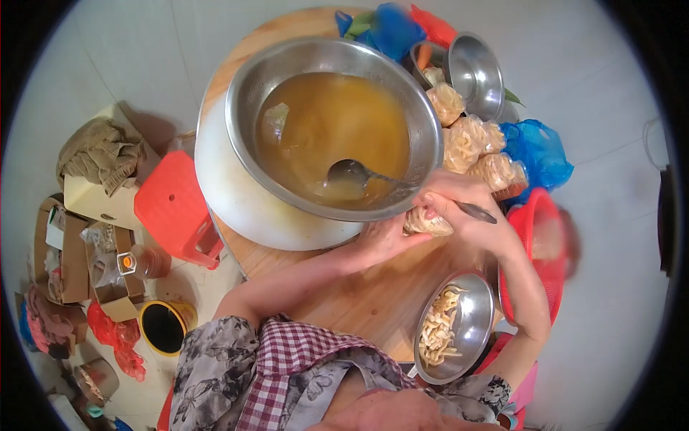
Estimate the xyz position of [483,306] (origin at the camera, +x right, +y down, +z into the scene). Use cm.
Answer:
(38.5, 22.7, 45.7)

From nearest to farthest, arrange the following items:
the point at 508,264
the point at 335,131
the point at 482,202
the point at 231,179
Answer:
the point at 482,202, the point at 508,264, the point at 231,179, the point at 335,131

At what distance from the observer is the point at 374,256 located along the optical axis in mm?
369

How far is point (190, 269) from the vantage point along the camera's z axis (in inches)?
36.81

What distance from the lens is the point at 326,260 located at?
1.221 feet

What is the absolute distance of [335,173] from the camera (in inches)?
14.04

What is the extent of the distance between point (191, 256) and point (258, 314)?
494 mm

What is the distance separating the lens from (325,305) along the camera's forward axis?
0.400m

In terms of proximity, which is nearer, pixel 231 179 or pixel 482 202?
pixel 482 202

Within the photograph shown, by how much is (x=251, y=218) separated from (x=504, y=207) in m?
0.765

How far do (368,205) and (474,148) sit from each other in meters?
0.278

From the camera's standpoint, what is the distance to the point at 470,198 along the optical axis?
198 millimetres

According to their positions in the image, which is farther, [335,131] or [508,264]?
[335,131]

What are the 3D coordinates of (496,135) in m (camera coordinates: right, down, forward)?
(0.431, -0.229, 0.448)

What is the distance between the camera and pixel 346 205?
0.381 m

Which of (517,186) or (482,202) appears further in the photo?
(517,186)

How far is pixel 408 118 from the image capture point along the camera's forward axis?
429mm

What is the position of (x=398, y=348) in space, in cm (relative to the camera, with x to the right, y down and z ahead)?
(13.9, 29.0, 42.5)

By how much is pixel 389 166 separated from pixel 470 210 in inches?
9.64

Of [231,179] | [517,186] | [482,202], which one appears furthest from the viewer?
[517,186]

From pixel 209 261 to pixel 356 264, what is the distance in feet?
2.497

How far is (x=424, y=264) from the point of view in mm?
479

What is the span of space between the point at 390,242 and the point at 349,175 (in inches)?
5.15
